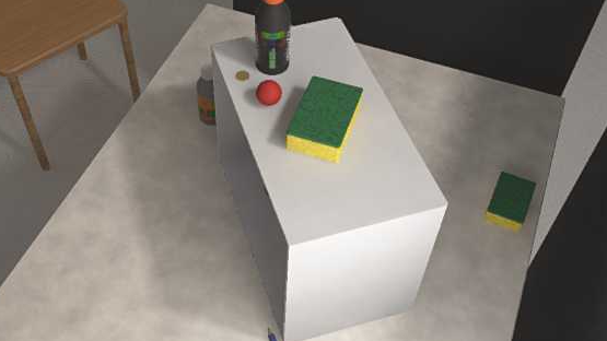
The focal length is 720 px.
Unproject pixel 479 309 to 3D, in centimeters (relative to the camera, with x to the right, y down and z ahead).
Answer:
(27.5, 21.9, 116.9)

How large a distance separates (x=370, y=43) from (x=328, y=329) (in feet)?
2.765

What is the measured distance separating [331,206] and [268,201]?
355 millimetres

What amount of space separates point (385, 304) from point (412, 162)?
0.827 ft

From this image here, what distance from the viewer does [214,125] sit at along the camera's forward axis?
4.548 ft

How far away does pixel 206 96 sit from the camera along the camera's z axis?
132.4 centimetres

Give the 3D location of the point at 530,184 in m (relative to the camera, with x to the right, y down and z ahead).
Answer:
(0.391, 0.023, 1.289)

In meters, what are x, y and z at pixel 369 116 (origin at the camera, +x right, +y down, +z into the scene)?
(0.092, -0.077, 1.030)

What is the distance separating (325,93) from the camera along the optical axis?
39.47 inches

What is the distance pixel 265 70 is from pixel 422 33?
0.703 meters

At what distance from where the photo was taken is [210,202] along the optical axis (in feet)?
4.172

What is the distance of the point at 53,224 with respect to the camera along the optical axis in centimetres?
122.6

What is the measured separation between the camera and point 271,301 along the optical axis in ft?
3.773

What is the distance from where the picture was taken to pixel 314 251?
91.9 cm

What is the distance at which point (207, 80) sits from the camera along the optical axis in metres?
1.307

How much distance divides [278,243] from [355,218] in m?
0.324

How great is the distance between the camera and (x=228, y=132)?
1.276 metres
